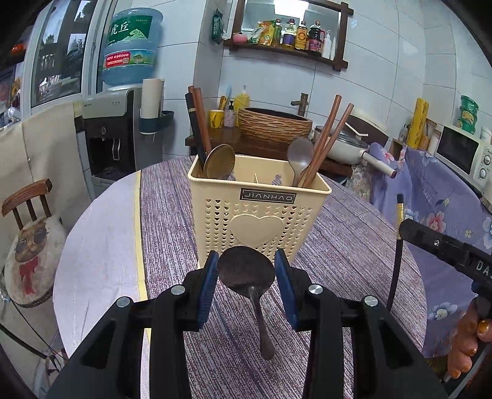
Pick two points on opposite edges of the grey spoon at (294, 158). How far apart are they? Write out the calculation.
True size: about 2.9 cm
Edges: (286, 153), (307, 166)
Size in the image = sqrt((307 - 286)^2 + (166 - 153)^2) = 25 px
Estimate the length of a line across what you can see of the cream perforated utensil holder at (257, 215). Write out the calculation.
True size: about 13.4 cm
Edges: (192, 209), (324, 204)
Size in the image = sqrt((324 - 192)^2 + (209 - 204)^2) = 132 px
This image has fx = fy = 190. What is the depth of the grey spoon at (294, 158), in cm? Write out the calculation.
Depth = focal length * true size / size in the image = 190 * 2.9 / 25 = 22.0 cm
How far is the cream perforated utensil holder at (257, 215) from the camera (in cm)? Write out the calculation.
Depth = focal length * true size / size in the image = 190 * 13.4 / 132 = 19.3 cm
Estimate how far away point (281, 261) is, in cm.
10.6
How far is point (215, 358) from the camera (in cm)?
15.6
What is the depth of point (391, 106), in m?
0.888
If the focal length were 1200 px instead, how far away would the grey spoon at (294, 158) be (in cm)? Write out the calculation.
Depth = focal length * true size / size in the image = 1200 * 2.9 / 25 = 139.2 cm
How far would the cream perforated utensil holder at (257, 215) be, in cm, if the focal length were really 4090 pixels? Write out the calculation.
Depth = focal length * true size / size in the image = 4090 * 13.4 / 132 = 415.2 cm
